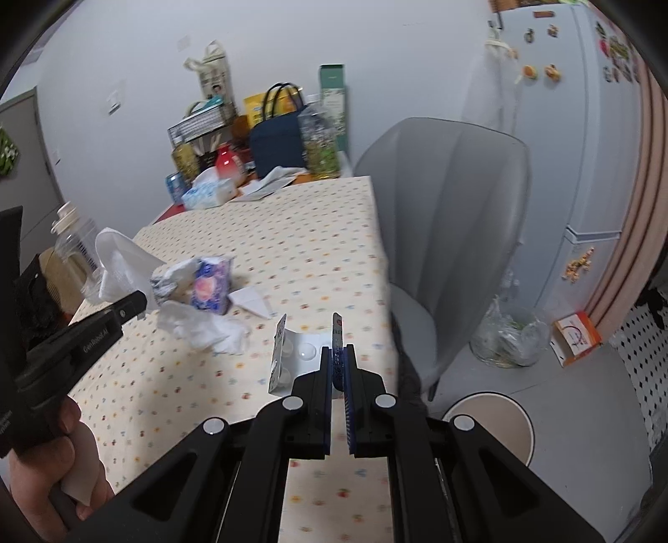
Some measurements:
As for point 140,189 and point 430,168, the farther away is point 140,189.
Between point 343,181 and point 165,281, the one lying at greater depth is point 343,181.
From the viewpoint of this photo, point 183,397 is 22.2 cm away.
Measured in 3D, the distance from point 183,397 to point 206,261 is 17.5 cm.
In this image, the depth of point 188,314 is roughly 26.5 cm.
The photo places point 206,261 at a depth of 30.9 cm.
